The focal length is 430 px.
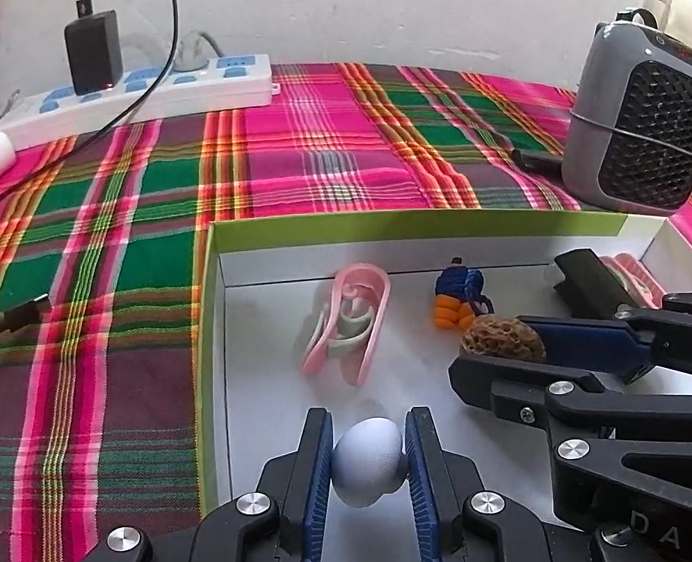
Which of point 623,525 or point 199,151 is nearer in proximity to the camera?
point 623,525

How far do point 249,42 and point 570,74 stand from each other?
462 mm

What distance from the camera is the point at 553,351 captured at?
0.467ft

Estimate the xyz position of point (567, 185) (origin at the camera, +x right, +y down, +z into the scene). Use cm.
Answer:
(14.9, -6.7, 25.8)

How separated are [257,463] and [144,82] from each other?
314 mm

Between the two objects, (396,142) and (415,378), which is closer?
(415,378)

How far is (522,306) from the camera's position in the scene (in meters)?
0.18

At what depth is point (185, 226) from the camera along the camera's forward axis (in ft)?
0.68

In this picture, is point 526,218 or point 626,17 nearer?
point 526,218

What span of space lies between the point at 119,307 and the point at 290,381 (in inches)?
3.33

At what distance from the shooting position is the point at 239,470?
123 mm

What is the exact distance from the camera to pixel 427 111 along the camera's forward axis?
0.34 metres

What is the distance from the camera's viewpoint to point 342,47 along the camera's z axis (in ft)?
1.53

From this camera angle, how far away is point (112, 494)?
112mm

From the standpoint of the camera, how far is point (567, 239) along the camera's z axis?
194 mm

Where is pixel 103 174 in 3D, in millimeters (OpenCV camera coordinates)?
(-159, -72, 243)

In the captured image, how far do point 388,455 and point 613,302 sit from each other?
0.13 metres

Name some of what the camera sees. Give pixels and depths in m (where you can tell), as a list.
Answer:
- black cable [21, 315]
- black charger [93, 51]: 0.265 m
- white power strip [205, 91]: 0.300 m
- grey fan heater [642, 134]: 0.209 m
- pink clip [347, 318]: 0.151 m
- plaid cloth [90, 270]: 0.182 m
